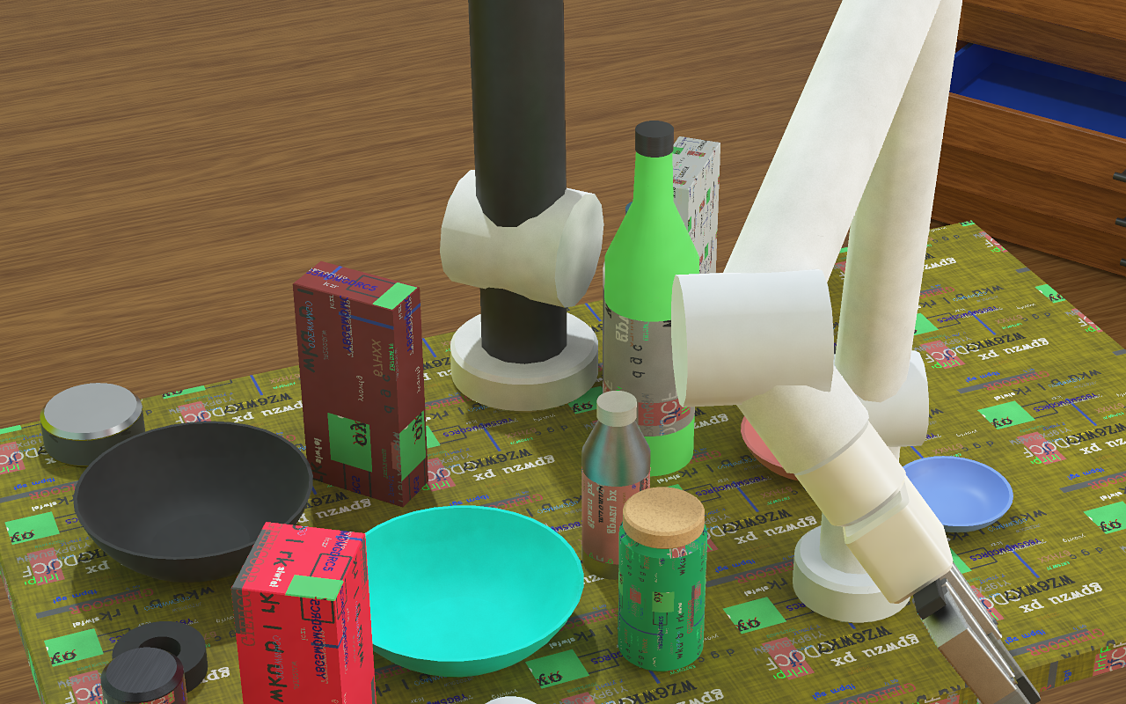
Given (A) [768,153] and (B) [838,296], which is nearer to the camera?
(B) [838,296]

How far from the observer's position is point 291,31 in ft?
13.58

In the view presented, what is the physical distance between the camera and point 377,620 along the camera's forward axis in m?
1.65

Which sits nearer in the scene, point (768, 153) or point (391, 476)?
point (391, 476)

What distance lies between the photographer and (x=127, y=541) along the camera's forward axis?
1.74 meters

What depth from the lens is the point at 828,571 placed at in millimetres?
1662

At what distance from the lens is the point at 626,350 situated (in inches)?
69.73

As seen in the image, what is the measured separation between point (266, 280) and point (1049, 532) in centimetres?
181.3

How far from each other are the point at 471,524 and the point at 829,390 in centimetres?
61.6

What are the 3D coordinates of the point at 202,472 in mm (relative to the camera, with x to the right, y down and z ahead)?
(-294, 98, 1796)

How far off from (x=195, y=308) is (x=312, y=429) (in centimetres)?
152.3

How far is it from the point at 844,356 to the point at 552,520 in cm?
32.6

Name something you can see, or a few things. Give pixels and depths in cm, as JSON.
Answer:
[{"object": "bowl", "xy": [961, 491], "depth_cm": 180.1}]

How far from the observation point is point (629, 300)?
1.75 m

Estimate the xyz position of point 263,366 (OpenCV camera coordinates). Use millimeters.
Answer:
(-427, 21, 3139)

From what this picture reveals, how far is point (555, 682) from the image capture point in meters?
1.61

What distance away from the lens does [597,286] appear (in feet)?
10.91
